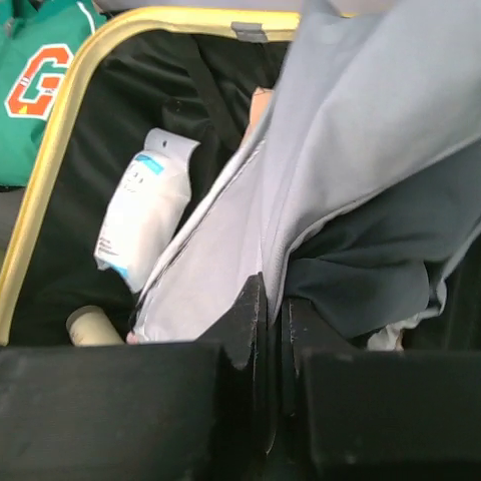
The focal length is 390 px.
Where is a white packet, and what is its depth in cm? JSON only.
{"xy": [143, 205], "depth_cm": 38.2}
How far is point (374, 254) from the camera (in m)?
0.150
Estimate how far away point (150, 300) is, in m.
0.363
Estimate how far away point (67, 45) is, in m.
0.428
